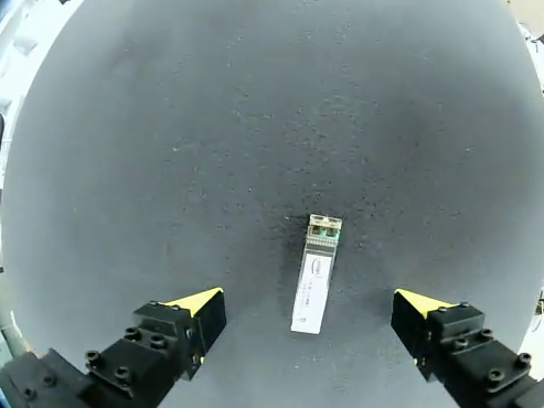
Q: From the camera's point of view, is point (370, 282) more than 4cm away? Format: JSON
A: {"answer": true}
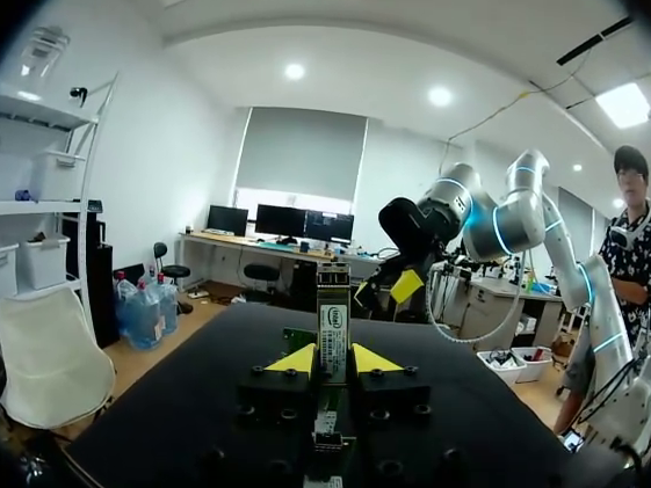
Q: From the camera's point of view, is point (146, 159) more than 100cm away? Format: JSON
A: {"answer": true}
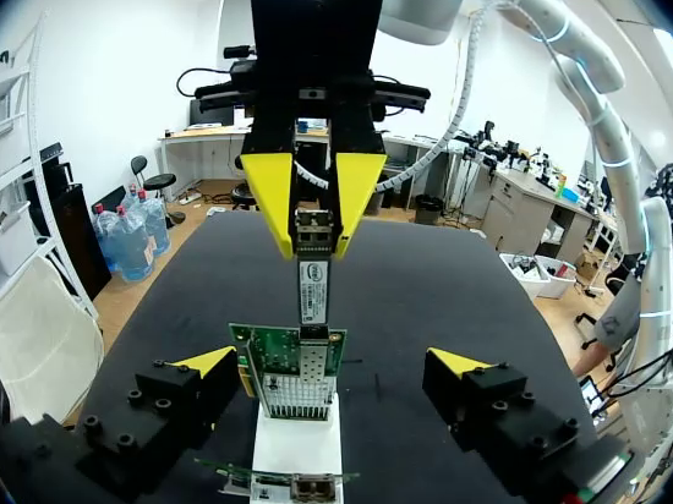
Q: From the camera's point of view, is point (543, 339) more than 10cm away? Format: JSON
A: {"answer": true}
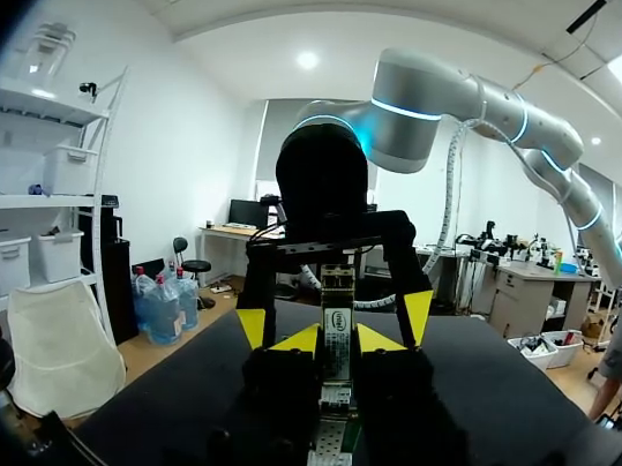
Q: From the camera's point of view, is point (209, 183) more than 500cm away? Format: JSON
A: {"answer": false}
